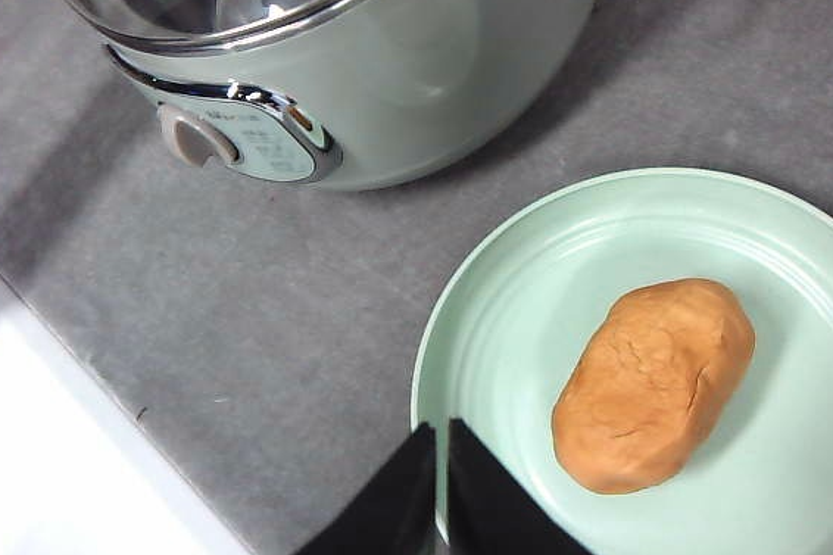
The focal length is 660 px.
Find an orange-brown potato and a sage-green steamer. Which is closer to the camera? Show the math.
Orange-brown potato: at (655, 384), depth: about 23.2 cm
Sage-green steamer: at (399, 65), depth: about 26.3 cm
Depths: 23.2 < 26.3
Closer to the camera: orange-brown potato
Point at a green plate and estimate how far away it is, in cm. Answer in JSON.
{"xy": [515, 301], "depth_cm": 31.3}
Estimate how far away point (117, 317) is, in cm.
40.4
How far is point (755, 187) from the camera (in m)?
0.275
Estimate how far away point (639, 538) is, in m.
0.269
